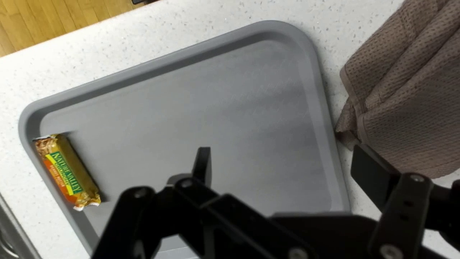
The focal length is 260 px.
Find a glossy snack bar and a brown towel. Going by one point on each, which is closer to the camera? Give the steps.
Glossy snack bar: pixel (68, 171), depth: about 36.5 cm
Brown towel: pixel (409, 107), depth: about 27.6 cm
Compare the depths: 27.6 < 36.5
Closer: brown towel
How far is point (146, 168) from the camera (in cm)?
38.0
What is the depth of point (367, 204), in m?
0.362
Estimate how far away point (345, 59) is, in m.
0.303
